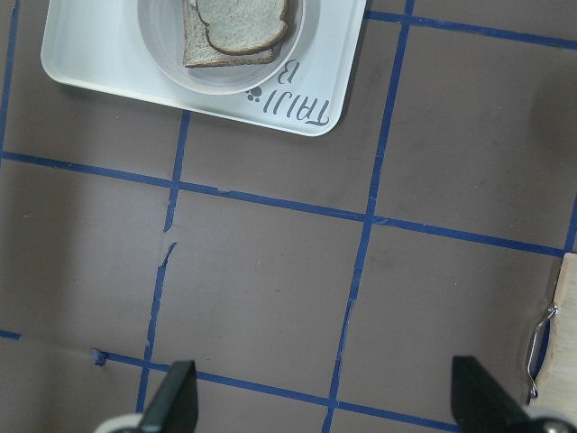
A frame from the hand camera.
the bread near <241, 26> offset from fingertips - Left: 6.8 centimeters; up: 23.4 centimeters; forward: 33.5 centimeters.
